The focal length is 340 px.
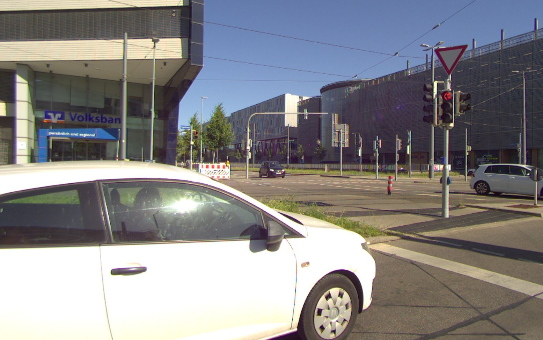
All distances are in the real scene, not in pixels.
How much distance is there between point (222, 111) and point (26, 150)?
17438 mm

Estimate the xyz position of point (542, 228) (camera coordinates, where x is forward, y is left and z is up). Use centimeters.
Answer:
(746, -595, -123)

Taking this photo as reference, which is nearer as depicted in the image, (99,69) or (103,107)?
(99,69)

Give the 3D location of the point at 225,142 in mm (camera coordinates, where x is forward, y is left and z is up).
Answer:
(36103, 4779, 2827)

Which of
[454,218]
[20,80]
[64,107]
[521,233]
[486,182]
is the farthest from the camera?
[64,107]

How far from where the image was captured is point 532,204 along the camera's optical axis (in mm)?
10453

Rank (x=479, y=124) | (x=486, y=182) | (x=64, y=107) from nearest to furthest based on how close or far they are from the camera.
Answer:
(x=486, y=182), (x=64, y=107), (x=479, y=124)

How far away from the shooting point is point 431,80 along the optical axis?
8763 millimetres

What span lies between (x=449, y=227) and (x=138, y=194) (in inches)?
269

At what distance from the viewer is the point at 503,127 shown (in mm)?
59882

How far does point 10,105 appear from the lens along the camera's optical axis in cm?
2863

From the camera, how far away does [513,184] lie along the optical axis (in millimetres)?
14568

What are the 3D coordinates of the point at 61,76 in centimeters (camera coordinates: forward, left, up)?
(3013, 1822, 783)

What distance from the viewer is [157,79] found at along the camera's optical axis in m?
32.0

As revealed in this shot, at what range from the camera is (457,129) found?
223ft

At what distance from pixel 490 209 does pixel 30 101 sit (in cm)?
3292

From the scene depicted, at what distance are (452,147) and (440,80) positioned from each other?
68.6 metres

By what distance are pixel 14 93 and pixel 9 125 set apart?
4016mm

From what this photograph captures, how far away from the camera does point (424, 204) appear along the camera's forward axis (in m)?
10.9

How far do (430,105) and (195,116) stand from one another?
129ft

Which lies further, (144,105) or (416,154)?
(416,154)

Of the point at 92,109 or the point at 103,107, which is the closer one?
the point at 92,109

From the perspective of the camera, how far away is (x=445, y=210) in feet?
31.6
